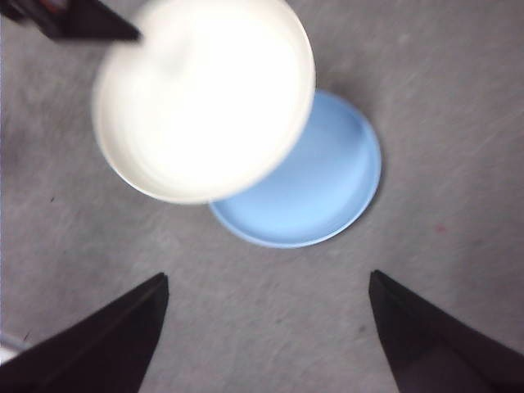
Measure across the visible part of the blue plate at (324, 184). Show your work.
Real span: about 19.1 cm
Edge pixels: (254, 242), (368, 122)
Span in the image = sqrt((368 - 254)^2 + (242 - 122)^2) = 166 px
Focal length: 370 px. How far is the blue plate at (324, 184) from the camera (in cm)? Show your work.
Depth = focal length * real span / span in the image = 370 * 19.1 / 166 = 42.6 cm
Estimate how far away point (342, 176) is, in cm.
42.8
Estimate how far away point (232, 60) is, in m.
0.307
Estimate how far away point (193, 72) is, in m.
0.314
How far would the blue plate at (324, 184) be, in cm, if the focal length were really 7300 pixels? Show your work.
Depth = focal length * real span / span in the image = 7300 * 19.1 / 166 = 839.9 cm
